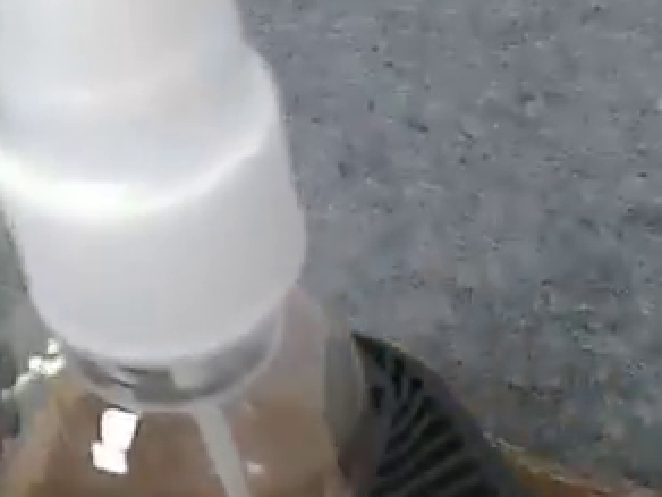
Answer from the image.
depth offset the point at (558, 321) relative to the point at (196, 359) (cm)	21
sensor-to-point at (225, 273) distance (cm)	9
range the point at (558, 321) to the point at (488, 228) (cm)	4
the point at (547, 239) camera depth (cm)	32
